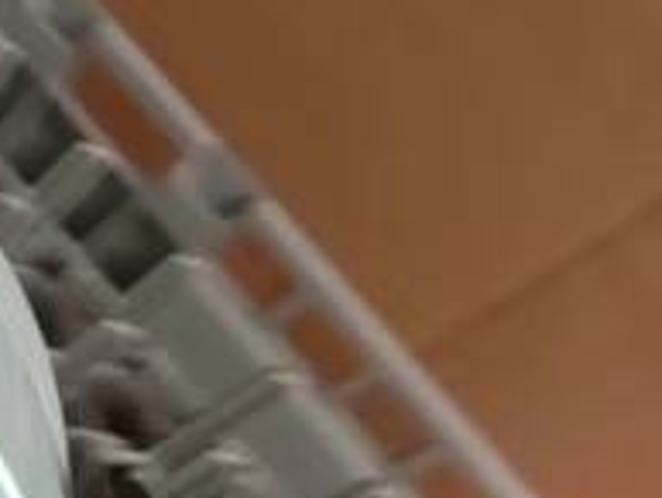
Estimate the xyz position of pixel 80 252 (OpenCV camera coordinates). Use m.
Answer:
(-0.108, 0.002, 0.478)

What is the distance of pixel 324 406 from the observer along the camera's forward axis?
1.541 feet

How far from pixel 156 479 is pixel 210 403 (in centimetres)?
4.8

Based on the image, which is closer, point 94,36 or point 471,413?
point 94,36

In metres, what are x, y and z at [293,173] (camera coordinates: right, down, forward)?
(-0.022, -0.040, 0.602)

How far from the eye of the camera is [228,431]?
1.546 ft

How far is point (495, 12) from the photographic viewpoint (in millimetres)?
535

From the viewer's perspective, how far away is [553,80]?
543 mm

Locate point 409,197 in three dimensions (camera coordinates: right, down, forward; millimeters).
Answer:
(37, -27, 591)

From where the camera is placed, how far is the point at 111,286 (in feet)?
1.57

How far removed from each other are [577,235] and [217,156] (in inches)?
8.02

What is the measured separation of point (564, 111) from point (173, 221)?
0.640 feet

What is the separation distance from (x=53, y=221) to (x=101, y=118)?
0.166 feet

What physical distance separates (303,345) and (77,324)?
0.305 ft

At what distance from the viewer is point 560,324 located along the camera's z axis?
0.60 meters

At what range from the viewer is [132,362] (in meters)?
0.47

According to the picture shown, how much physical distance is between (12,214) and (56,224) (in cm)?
2.1

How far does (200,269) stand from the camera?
0.46 m

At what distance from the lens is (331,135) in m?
0.59
